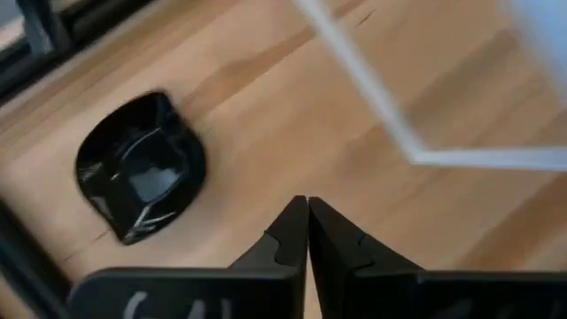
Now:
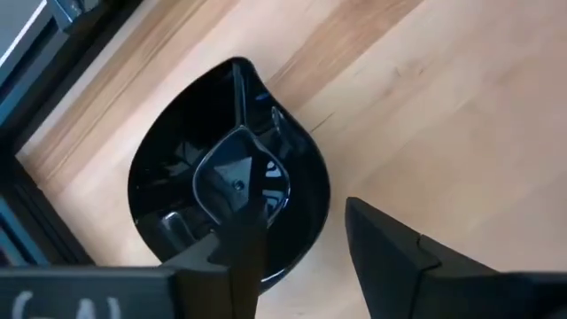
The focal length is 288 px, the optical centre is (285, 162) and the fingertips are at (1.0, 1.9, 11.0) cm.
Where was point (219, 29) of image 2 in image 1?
[148, 71]
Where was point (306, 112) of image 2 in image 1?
[198, 126]
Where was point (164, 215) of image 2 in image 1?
[111, 175]
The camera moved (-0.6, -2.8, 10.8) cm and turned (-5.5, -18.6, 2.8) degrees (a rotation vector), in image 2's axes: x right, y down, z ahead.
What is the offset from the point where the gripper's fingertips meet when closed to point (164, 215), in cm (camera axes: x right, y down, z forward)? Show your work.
In image 1: (111, 175)
Lens distortion: small
Without the rotation = (111, 175) rotated by (5.5, 18.6, -2.8) degrees = (221, 153)
Disparity in y = 153 - 215 = -62 px
Pixels from centre = 153 - 162 = -9 px
Depth = (focal length * move down - pixels from centre * move ahead) / disparity = (288 * (-2.8) - (-9) * 10.8) / (-62) = (-806.4 - (-97.2)) / (-62) = -709.2 / (-62) = 11.4 cm
Right of the camera = (x - centre x) * depth / focal length = (164 - 285) * 11.4 / 288 = -4.8 cm
Down from the camera = (y - centre y) * depth / focal length = (215 - 162) * 11.4 / 288 = 2.1 cm
From the fingertips = (right, down, depth) - fingertips = (-4.8, 2.1, 11.4) - (1.0, 1.9, 11.0) = (-5.8, 0.2, 0.4) cm
Would closing now pinch that exact spot? no
